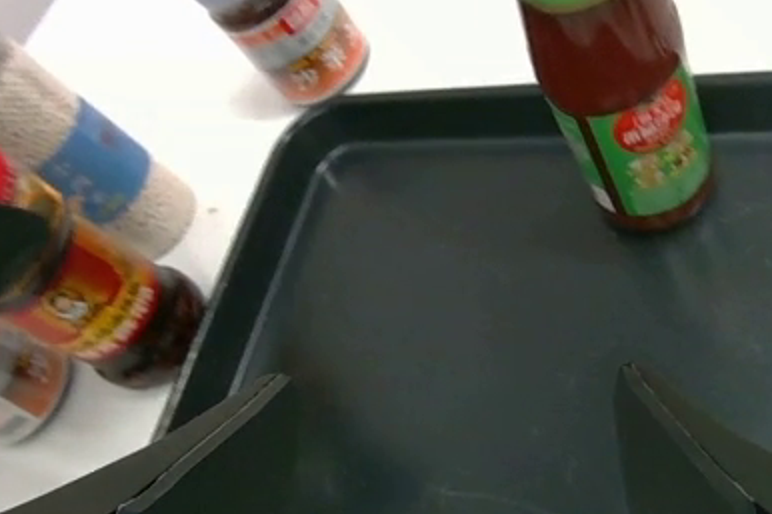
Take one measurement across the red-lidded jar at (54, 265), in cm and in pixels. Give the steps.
Real size ~ 5.4 cm
Opposite edges: (12, 327), (84, 221)
Size in the image = sqrt((84 - 12)**2 + (327 - 221)**2) = 128 px
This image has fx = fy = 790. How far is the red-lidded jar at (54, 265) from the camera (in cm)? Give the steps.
Distance = focal length * real size / size in the image = 790 * 5.4 / 128 = 33.3 cm
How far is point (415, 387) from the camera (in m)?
0.35
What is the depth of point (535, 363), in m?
0.33
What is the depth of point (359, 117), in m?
0.42
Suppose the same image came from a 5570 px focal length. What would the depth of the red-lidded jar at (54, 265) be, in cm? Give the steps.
Distance = focal length * real size / size in the image = 5570 * 5.4 / 128 = 235.0 cm
